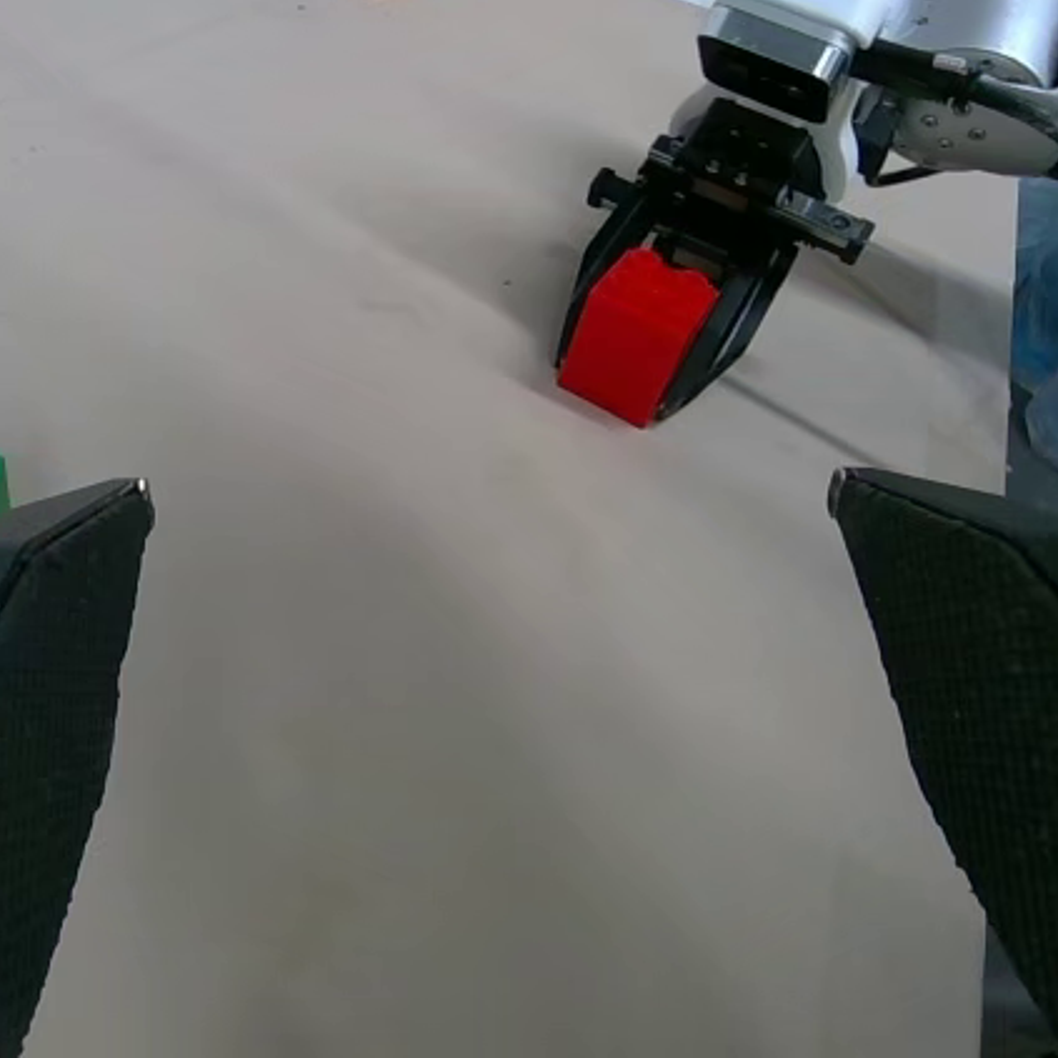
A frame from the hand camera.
The true width of the red cube is 0.032m.
Along its longest axis, the red cube measures 0.047m.
The camera sees the red cube at a depth of 0.290m.
